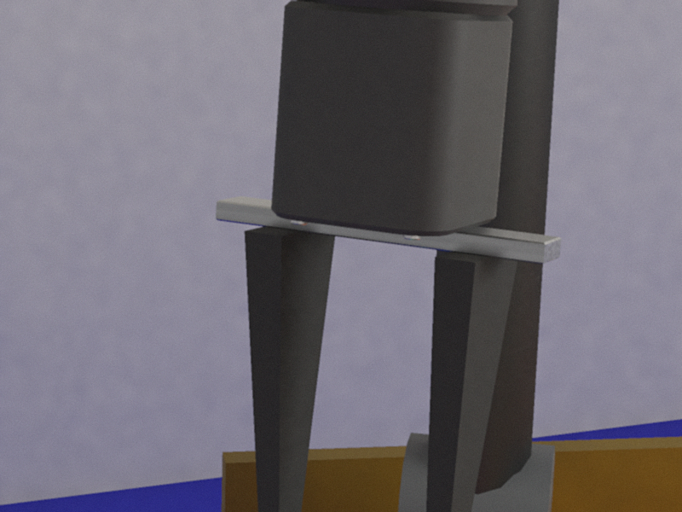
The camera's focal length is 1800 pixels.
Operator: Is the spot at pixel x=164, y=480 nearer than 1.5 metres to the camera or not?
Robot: No.
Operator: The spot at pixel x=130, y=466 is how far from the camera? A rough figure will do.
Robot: Approximately 3.5 metres.
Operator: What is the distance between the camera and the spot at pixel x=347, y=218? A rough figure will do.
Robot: Roughly 0.5 metres from the viewpoint.
